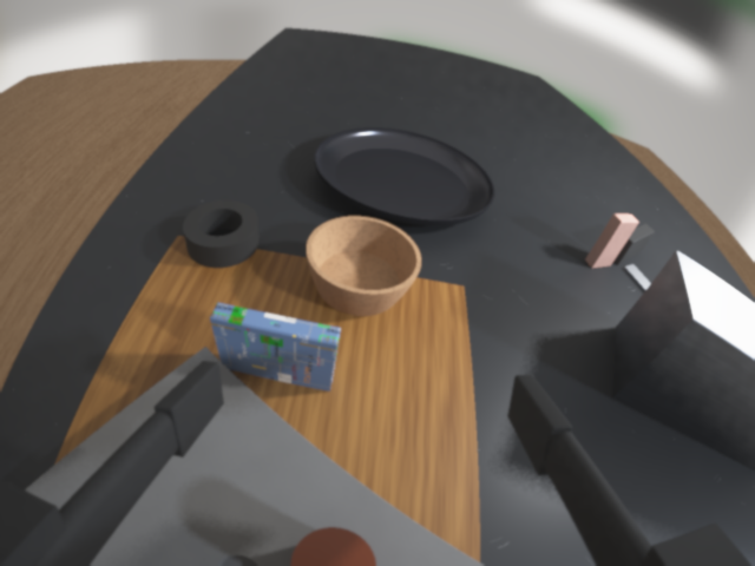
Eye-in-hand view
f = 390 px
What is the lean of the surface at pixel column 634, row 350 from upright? Approximately 0°.
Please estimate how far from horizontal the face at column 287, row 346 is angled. Approximately 90°.
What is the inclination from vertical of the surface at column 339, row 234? Approximately 13°.
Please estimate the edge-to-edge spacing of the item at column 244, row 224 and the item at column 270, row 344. Approximately 70 mm.
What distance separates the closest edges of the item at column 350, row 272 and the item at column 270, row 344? Approximately 39 mm.
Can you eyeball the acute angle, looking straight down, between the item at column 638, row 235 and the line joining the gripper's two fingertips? Approximately 33°.
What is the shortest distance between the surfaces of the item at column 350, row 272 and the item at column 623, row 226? Approximately 190 mm.
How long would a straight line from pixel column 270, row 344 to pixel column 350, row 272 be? Approximately 98 mm.
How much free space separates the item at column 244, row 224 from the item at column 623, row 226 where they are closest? Approximately 293 mm.
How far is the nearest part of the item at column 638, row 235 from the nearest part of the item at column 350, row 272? Approximately 231 mm.
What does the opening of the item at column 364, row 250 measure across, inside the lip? Approximately 67 mm.
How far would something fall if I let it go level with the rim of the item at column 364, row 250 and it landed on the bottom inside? Approximately 24 mm.
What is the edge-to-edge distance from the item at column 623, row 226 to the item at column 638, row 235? Approximately 10 mm.
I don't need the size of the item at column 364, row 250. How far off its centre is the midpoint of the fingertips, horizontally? Approximately 121 mm.
